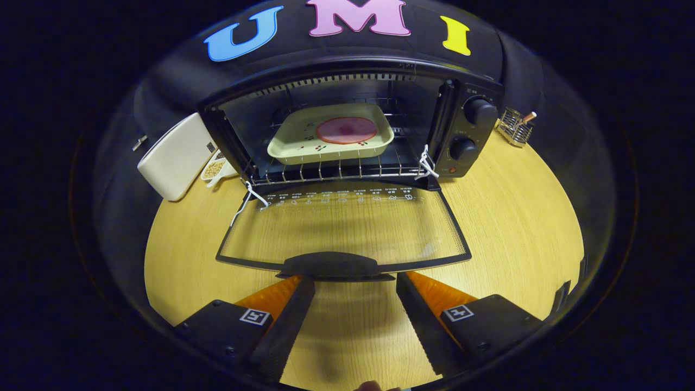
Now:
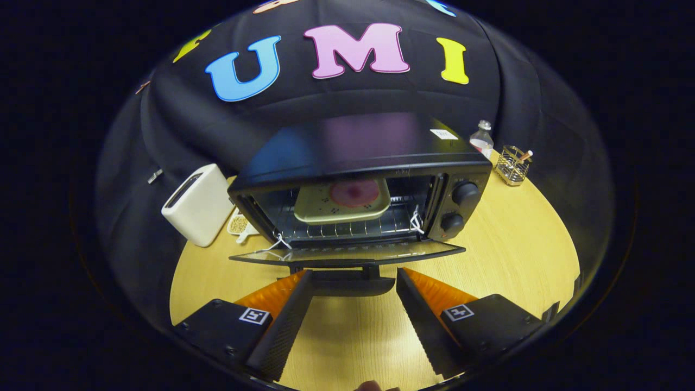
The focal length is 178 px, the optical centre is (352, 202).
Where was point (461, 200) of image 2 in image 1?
[476, 115]
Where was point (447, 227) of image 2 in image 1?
[458, 154]
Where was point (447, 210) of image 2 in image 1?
[458, 131]
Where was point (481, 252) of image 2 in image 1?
[492, 202]
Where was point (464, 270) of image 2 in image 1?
[476, 220]
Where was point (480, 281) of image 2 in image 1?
[495, 234]
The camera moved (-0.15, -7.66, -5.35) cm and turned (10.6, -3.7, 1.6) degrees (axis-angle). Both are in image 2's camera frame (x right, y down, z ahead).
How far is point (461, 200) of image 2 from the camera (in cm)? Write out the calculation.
In image 1: (476, 115)
Lens distortion: too large to triangulate
Depth ≈ 19.0 cm
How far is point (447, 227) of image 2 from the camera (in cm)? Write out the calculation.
In image 1: (458, 154)
Lens distortion: too large to triangulate
Depth ≈ 23.7 cm
